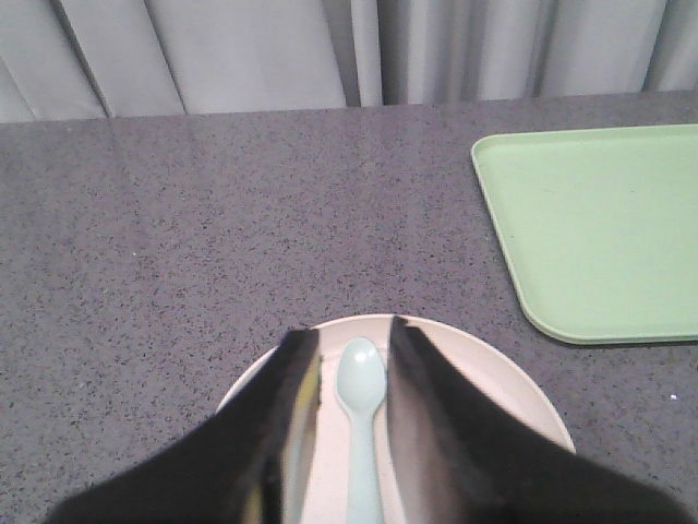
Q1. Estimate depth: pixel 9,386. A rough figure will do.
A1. In this image, the depth of pixel 9,386 is roughly 36 cm.

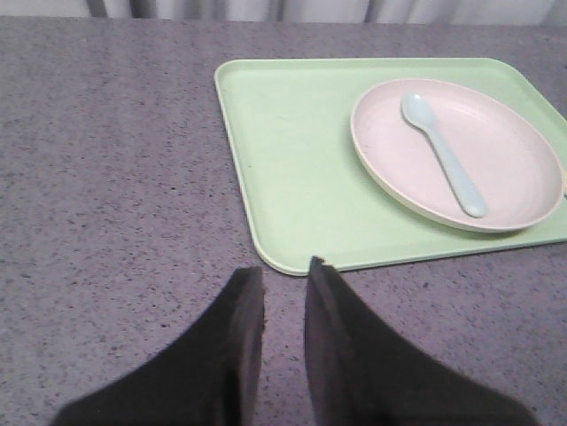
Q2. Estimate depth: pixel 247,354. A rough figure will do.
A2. In this image, the depth of pixel 247,354 is roughly 9 cm.

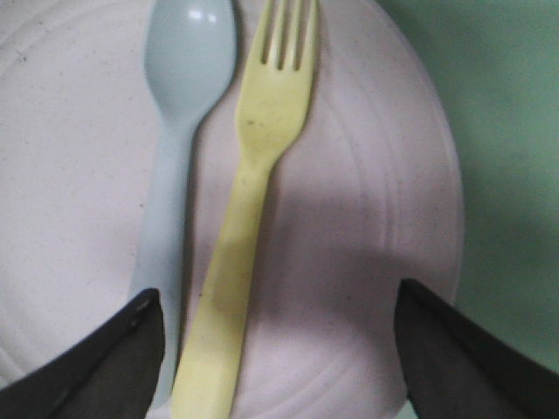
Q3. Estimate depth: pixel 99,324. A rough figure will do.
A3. In this image, the depth of pixel 99,324 is roughly 16 cm.

